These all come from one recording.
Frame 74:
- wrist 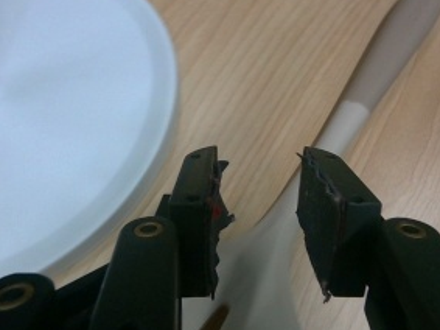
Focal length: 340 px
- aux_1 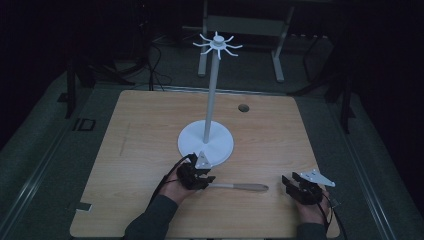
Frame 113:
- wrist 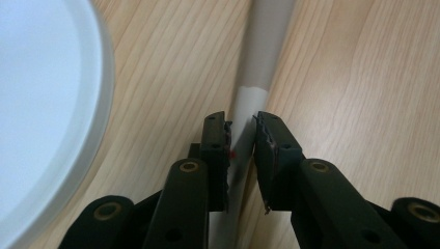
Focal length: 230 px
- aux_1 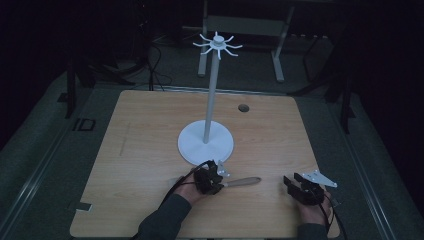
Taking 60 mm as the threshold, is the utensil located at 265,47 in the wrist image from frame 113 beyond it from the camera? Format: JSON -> {"result": true}
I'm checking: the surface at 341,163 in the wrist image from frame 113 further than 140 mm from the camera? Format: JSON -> {"result": false}
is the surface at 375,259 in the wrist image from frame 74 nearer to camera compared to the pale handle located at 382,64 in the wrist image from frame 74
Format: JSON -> {"result": true}
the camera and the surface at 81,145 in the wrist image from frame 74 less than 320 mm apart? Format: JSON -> {"result": true}
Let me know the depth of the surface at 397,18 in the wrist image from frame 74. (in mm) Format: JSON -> {"result_mm": 201}
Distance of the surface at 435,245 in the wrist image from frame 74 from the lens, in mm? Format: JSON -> {"result_mm": 65}
